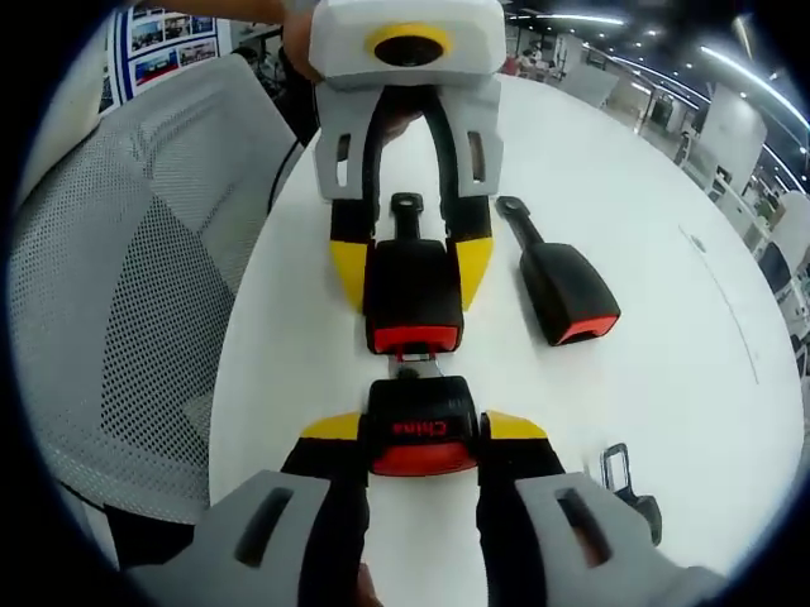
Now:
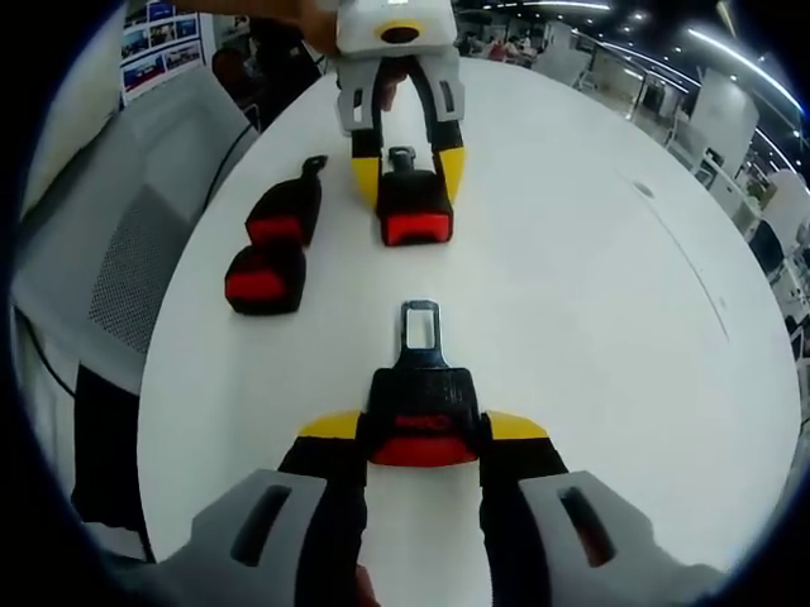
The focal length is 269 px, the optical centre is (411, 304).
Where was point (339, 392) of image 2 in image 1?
hidden
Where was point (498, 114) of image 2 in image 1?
[572, 155]
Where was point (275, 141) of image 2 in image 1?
hidden
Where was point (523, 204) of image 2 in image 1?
[629, 279]
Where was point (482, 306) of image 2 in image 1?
[624, 403]
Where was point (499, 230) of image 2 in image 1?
hidden
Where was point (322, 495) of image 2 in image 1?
on the gripper
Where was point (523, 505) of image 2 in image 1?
on the gripper
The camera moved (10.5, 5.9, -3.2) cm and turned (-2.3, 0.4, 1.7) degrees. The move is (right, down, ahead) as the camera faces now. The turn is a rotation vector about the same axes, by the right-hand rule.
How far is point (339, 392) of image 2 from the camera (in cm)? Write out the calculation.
In image 1: hidden, so can't triangulate
Estimated depth ≈ 13.7 cm
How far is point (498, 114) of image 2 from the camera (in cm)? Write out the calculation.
In image 1: (572, 155)
Lens distortion: too large to triangulate
Estimated depth ≈ 35.2 cm
